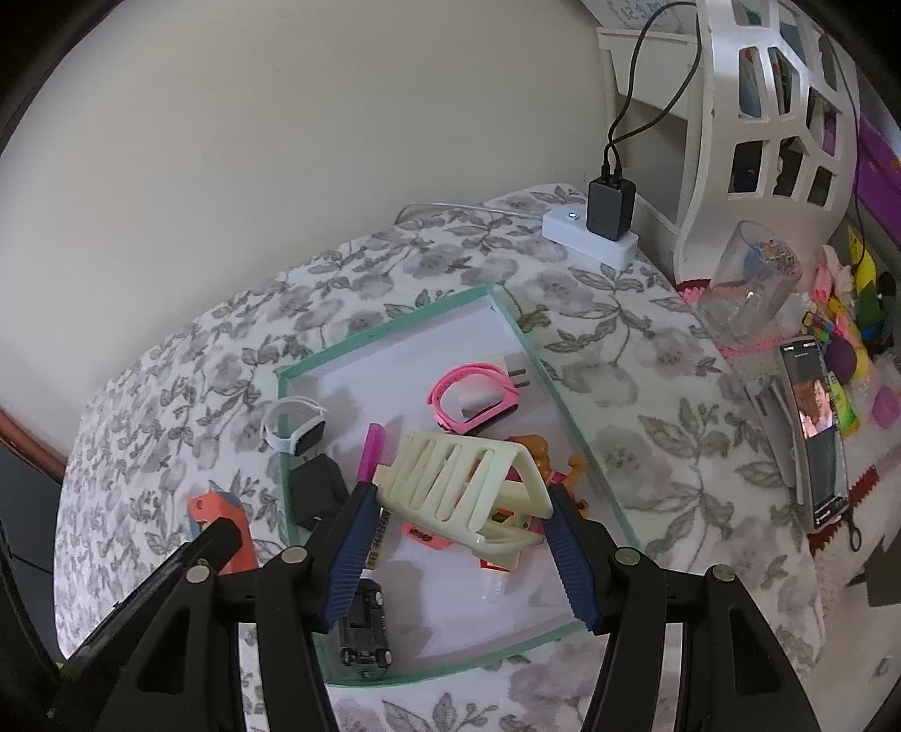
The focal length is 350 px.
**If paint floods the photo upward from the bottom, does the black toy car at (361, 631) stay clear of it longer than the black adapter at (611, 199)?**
No.

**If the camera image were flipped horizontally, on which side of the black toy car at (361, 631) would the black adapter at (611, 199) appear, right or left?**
Left.

